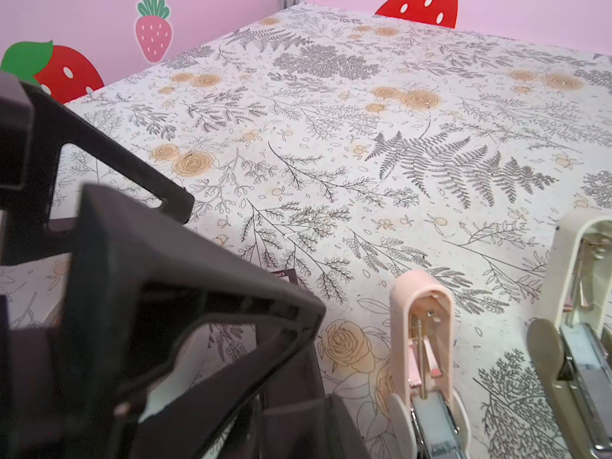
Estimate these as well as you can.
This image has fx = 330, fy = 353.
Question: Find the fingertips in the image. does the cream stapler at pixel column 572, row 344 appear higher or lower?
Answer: In the image, the cream stapler at pixel column 572, row 344 appears higher than the fingertips.

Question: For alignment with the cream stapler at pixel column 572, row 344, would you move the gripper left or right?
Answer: I'm going with right.

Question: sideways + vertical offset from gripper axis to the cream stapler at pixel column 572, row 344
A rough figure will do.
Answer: You'd move 14 centimeters right and 3 centimeters down.

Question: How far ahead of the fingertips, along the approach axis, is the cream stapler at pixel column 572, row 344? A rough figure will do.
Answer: 6 centimeters forward.

